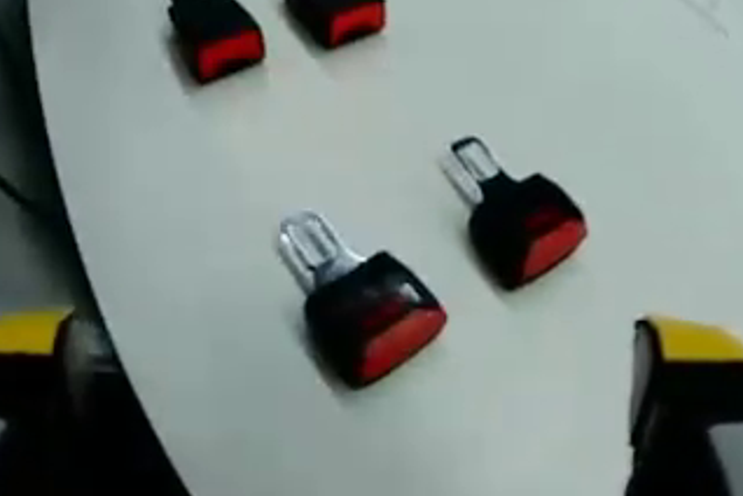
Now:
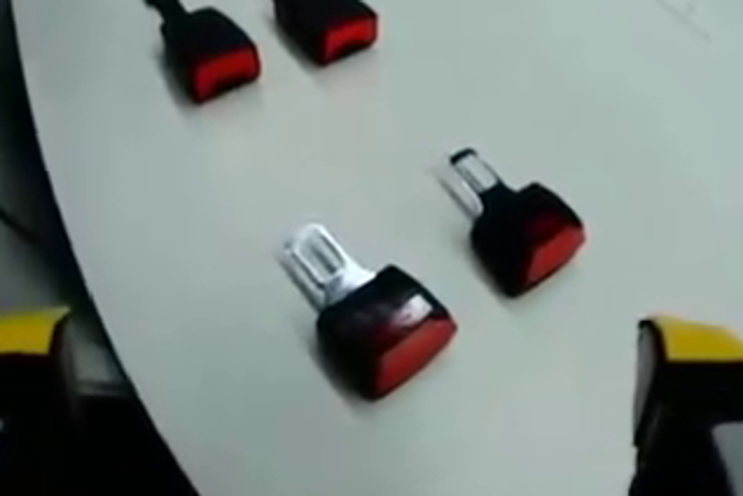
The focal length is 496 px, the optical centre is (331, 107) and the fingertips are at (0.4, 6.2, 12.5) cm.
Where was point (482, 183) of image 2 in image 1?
[484, 172]
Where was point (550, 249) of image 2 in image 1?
[547, 242]
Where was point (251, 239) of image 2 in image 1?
[249, 222]
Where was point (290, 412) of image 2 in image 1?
[278, 400]
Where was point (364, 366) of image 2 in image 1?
[350, 353]
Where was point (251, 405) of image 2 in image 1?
[237, 389]
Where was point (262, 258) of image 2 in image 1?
[259, 241]
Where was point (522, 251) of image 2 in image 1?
[519, 243]
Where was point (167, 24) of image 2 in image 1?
[175, 6]
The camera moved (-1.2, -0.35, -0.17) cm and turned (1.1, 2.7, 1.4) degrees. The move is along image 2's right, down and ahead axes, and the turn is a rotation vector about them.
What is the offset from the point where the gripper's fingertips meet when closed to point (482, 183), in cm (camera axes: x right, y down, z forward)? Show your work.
In image 1: (484, 172)
Lens distortion: small
Without the rotation = (484, 172) rotated by (-1.1, -2.7, -1.4) degrees = (461, 177)
Shift in x = 461 − 482 = -21 px
Pixels from centre = 461 − 331 = 130 px
Depth = (focal length × move right − pixels from centre × move ahead) ÷ shift = (496 × (-1.2) − 130 × (-0.17)) ÷ (-21) = (-595.2 − (-22.1)) ÷ (-21) = -573.1 ÷ (-21) = 27.3 cm
Right of the camera ≈ 8.6 cm
Down from the camera ≈ 4.4 cm
From the fingertips = (right, down, depth) − fingertips = (8.6, 4.4, 27.3) − (0.4, 6.2, 12.5) = (8.2, -1.8, 14.8) cm
Would closing now pinch that exact spot? no
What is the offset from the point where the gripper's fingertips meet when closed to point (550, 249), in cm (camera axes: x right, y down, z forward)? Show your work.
In image 1: (547, 242)
Lens distortion: noticeable, but triangulation still works here
Without the rotation = (547, 242) rotated by (-1.1, -2.7, -1.4) degrees = (524, 245)
Shift in x = 524 − 550 = -26 px
Pixels from centre = 524 − 331 = 193 px
Depth = (focal length × move right − pixels from centre × move ahead) ÷ shift = (496 × (-1.2) − 193 × (-0.17)) ÷ (-26) = (-595.2 − (-32.81)) ÷ (-26) = -562.39 ÷ (-26) = 21.6 cm
Right of the camera ≈ 10.5 cm
Down from the camera ≈ 6.8 cm
From the fingertips = (right, down, depth) − fingertips = (10.5, 6.8, 21.6) − (0.4, 6.2, 12.5) = (10.1, 0.6, 9.1) cm
Would closing now pinch that exact spot? no
